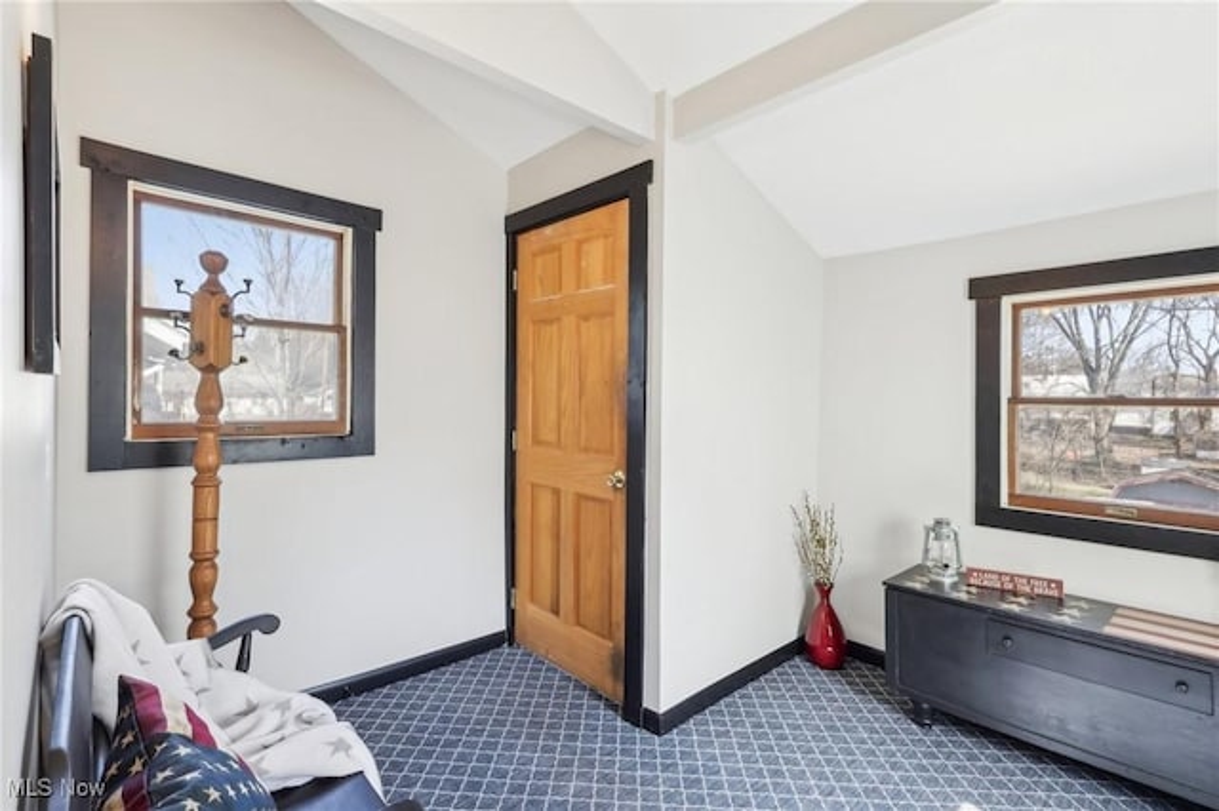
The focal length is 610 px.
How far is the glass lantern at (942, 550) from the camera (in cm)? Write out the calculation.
Edge pixels: (936, 517), (945, 583)
Real span: about 28.9 cm
Span in pixels = sqrt((945 - 936)^2 + (583 - 517)^2) = 67 px
Depth = focal length * real span / span in pixels = 610 * 28.9 / 67 = 263.1 cm
